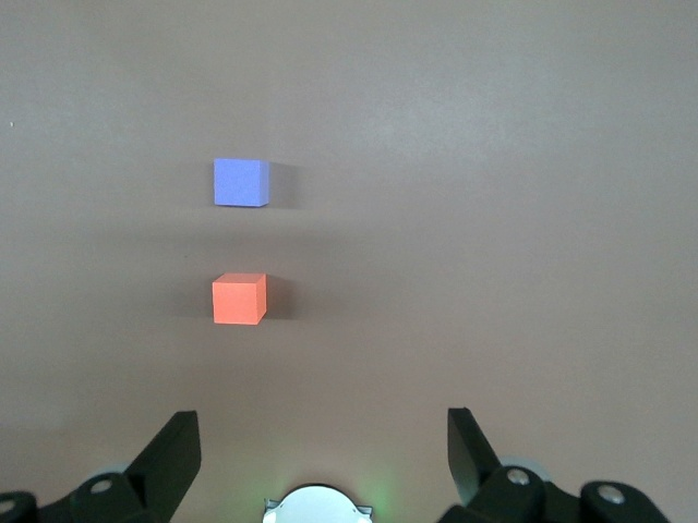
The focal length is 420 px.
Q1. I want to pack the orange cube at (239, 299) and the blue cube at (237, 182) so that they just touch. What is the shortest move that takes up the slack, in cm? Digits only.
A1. 10.1

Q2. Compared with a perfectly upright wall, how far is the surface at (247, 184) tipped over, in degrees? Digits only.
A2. 88

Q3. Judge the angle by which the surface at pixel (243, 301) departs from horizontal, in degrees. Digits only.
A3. 1

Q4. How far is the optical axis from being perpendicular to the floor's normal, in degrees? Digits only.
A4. 77

